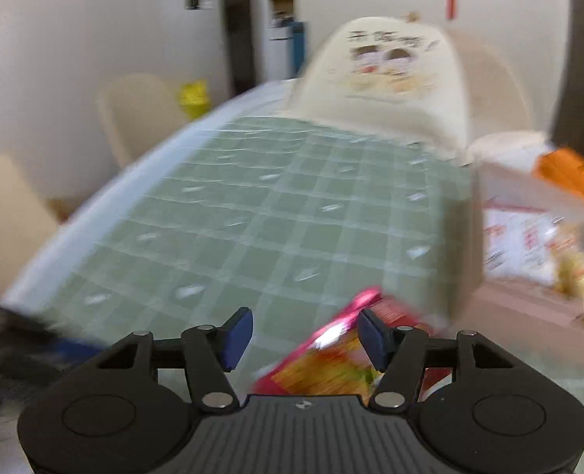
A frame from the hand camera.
Determine whether the spot at (370,185) is positioned at a distance of less than 200 mm from the camera. Return a boolean.
False
Quick one: depth of the cream cloth bag seen at (390,71)? Roughly is fine. Tell me briefly.
Looks like 446 mm.
How far from the camera would you say the cardboard box seen at (509,307) is? Roughly is fine. Answer in a sentence.
It's roughly 156 mm from the lens.
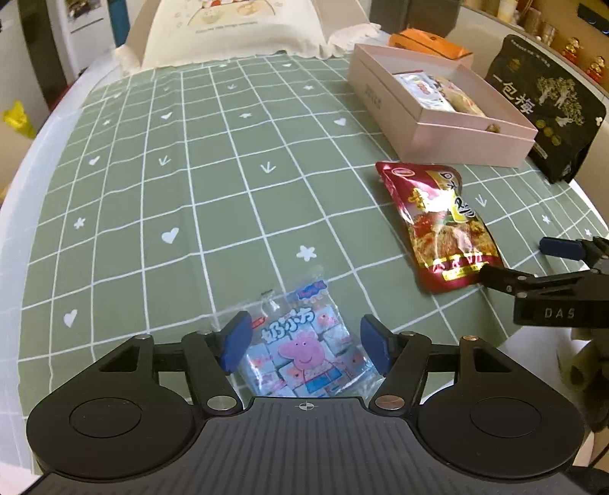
Determine whether the spot at (187,232) is positioned at a distance of less than 300 mm from the camera. Return a boolean.
True
Quick one: depth of the pink box seen at (453,141)? Roughly is fine. Tell me briefly.
Looks like 244 mm.
How far from the camera would you say the pouch seen at (442,225) is? Roughly is fine. Answer in a sentence.
It's roughly 206 mm from the lens.
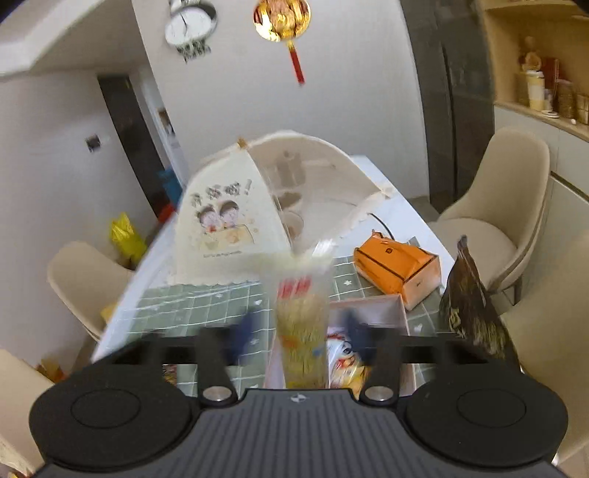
Determine whether the spot at (343,133) is positioned at a distance of less than 700 mm from the camera. Return a boolean.
False
Quick one: depth of the dark printed bag seen at (471,305)? Roughly is fine. Tell me briefly.
Looks like 271 mm.
How far from the camera would you say the orange box seen at (398,265) is? Roughly is fine. Answer in a sentence.
It's roughly 425 mm from the lens.
